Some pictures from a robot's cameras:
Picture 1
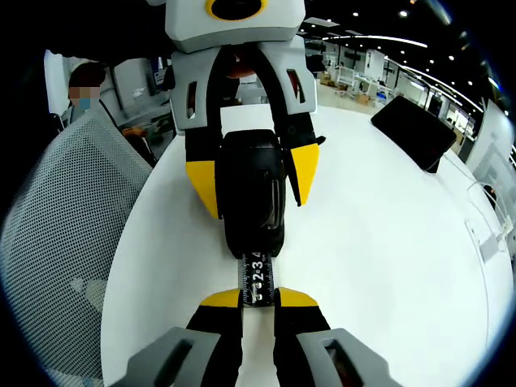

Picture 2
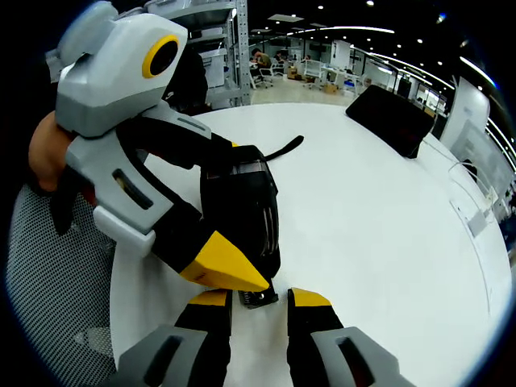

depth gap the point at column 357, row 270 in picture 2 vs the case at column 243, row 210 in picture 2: 4 centimeters.
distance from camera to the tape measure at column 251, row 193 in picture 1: 11 centimeters.
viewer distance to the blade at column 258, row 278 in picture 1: 12 centimeters.
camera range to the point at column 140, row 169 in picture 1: 24 centimeters.
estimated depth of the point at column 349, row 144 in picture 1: 28 centimeters.
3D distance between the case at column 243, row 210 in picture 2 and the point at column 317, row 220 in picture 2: 11 centimeters.
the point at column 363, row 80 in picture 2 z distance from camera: 332 centimeters.
